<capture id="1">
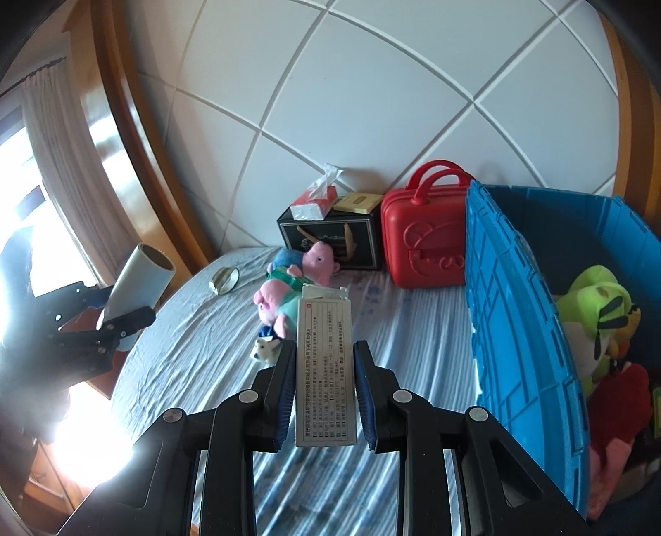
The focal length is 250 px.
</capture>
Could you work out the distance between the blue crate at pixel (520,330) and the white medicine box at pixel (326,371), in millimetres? ~197 mm
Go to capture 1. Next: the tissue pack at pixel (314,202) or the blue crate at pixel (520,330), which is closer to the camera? The blue crate
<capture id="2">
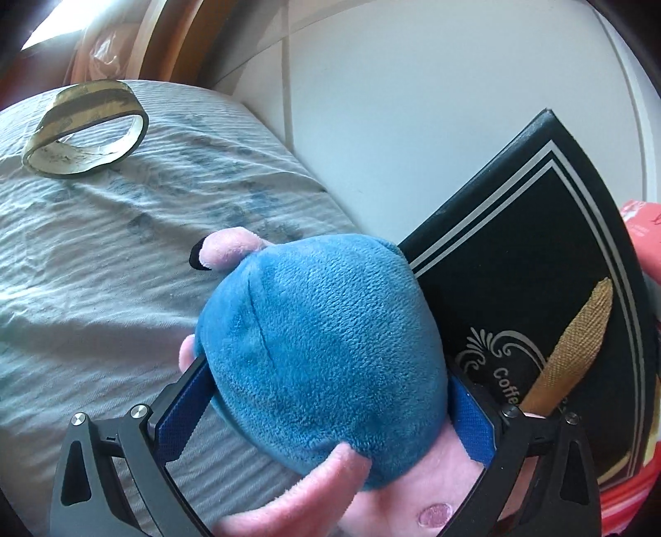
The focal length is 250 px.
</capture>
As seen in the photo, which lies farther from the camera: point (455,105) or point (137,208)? Point (455,105)
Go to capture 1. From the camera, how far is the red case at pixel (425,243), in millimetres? ~514 mm
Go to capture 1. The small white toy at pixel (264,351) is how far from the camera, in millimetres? ~557 mm
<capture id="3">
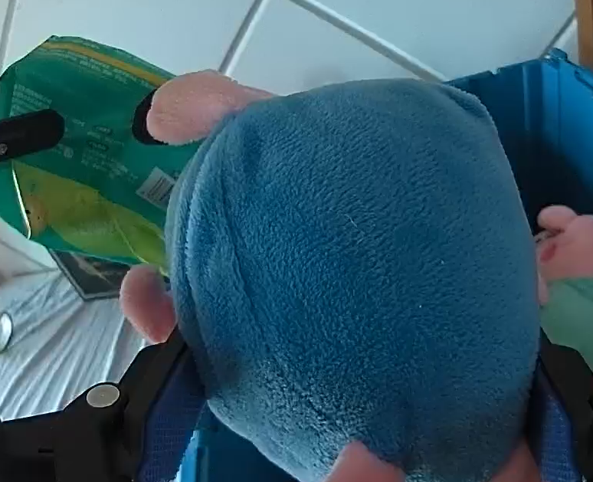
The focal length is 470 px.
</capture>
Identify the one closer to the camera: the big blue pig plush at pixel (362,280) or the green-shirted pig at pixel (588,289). The big blue pig plush
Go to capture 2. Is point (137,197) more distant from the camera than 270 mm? No
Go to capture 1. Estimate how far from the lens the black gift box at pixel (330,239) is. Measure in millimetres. ~690 mm
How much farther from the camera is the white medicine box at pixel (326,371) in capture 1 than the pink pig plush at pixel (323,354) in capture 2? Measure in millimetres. 41 mm
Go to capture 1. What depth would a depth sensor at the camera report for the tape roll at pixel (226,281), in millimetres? ~790 mm
